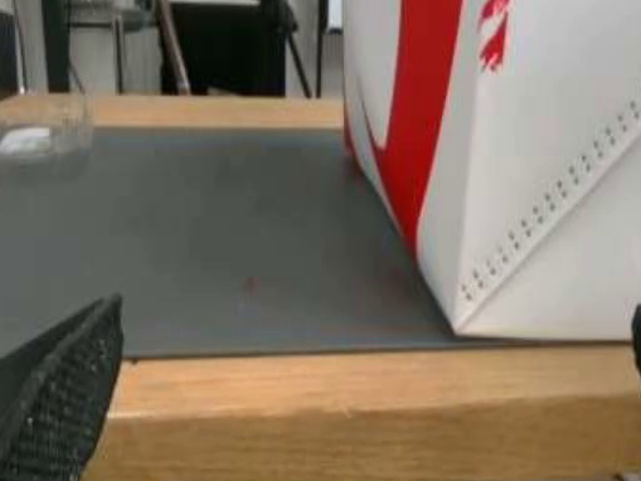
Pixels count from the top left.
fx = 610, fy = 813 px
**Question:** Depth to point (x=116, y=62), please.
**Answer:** 1829 mm

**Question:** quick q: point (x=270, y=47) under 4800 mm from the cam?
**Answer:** yes

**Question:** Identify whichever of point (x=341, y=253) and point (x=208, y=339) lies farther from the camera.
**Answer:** point (x=341, y=253)

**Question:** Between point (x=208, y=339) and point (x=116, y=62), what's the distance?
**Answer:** 1772 mm

